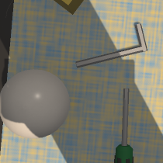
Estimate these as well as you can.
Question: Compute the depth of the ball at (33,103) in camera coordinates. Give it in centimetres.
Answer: 18.7 centimetres

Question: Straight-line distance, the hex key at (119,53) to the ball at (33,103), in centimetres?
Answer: 9.2 centimetres

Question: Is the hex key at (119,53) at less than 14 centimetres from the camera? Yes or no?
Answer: No

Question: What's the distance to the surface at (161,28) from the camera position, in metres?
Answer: 0.233 metres

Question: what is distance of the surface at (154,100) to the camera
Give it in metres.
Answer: 0.235 metres

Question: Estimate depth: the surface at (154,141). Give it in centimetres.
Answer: 23.5 centimetres

